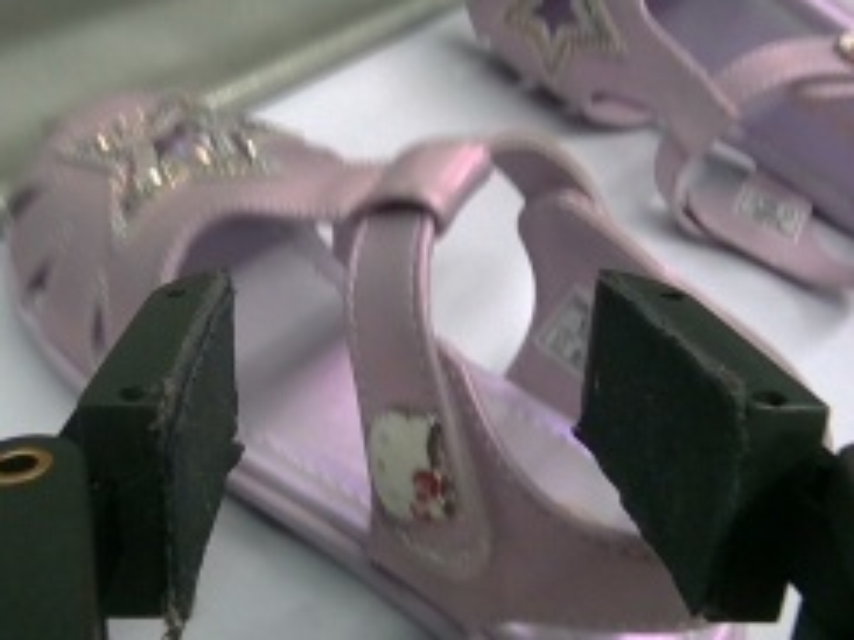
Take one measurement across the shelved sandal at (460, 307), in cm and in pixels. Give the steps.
Physical size ≈ 8.4 cm
Edge pixels: (303, 533), (565, 158)
Apparent size = √((565 − 303)² + (533 − 158)²) = 457 px
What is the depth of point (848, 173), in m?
0.23
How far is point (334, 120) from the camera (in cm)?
24.9
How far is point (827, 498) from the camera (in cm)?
6.6
